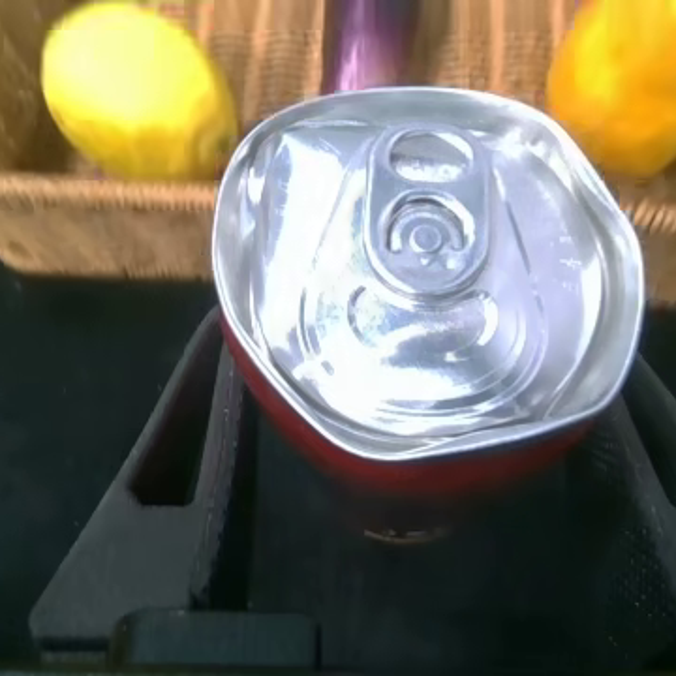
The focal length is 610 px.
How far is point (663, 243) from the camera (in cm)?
20.9
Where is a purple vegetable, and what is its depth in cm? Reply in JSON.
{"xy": [357, 59], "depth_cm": 25.9}
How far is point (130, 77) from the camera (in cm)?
22.9
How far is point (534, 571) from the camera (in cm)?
22.2
